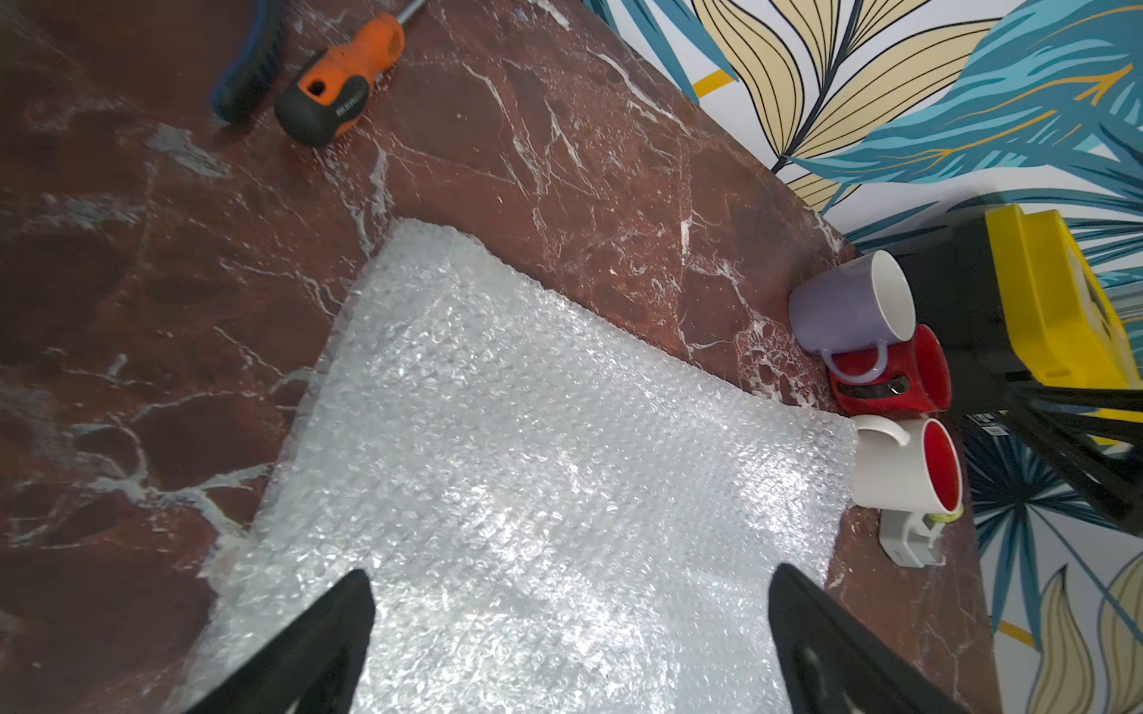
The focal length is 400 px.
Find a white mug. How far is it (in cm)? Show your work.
Position in the image: (906, 474)
Edge pixels: (903, 510), (908, 419)
Apparent size = sqrt((908 - 903)^2 + (510 - 419)^2) = 91 px
Physical size ≈ 8.4 cm
Distance from the camera = focal length * physical size / apparent size = 400 * 8.4 / 91 = 36.9 cm
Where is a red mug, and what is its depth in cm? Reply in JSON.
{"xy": [914, 385], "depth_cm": 38.9}
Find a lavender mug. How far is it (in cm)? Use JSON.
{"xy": [851, 308], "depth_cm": 39.0}
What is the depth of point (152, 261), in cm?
17.9
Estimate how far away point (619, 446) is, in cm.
27.4
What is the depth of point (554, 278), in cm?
29.2
